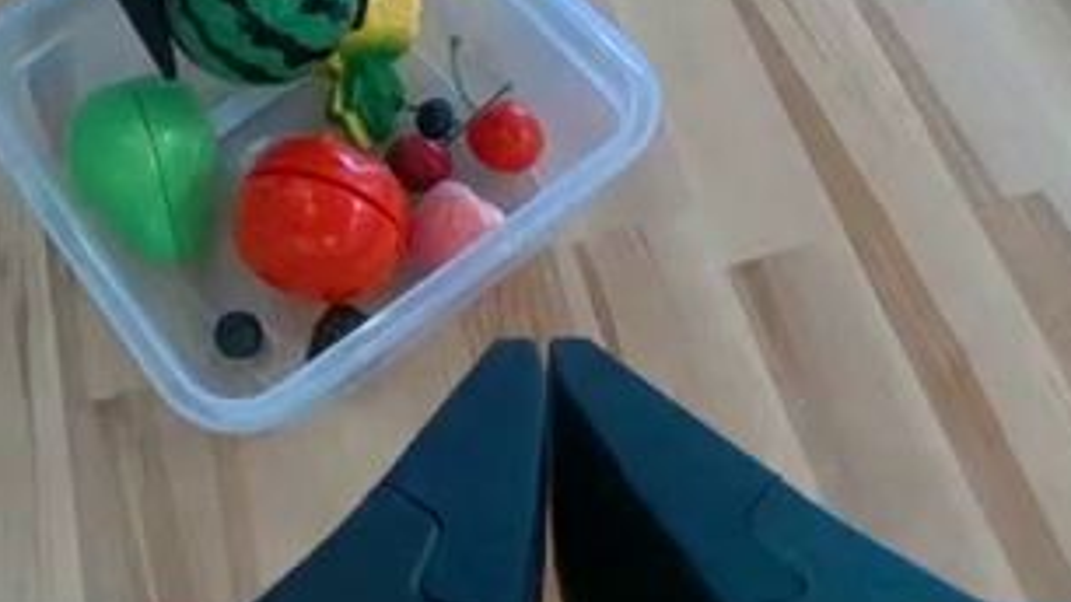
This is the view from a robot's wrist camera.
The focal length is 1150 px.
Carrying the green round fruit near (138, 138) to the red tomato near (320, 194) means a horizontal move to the right in the frame.
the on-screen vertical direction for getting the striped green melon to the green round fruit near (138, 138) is down
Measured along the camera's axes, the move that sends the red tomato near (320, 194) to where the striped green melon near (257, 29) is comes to 0.7 inches left, 1.9 inches up and 0.5 inches back.
